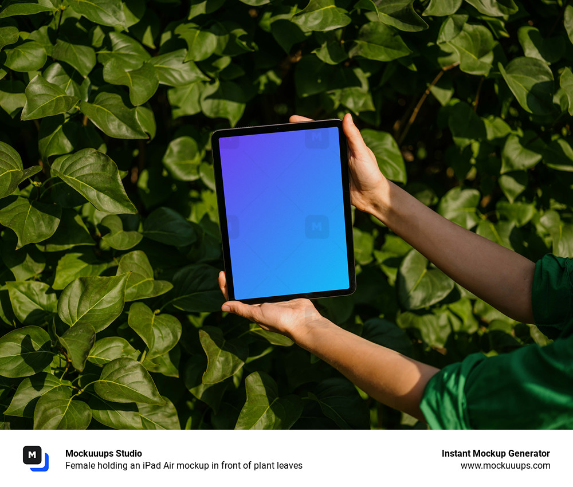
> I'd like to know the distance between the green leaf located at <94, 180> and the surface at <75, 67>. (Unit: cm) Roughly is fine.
17
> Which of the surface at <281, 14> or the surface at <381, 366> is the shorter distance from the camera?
surface at <381, 366>
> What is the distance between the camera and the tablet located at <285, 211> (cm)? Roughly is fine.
93
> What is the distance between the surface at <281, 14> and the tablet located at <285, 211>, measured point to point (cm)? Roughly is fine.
28
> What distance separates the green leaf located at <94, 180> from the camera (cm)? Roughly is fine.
85
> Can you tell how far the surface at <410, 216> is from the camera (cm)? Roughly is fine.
92
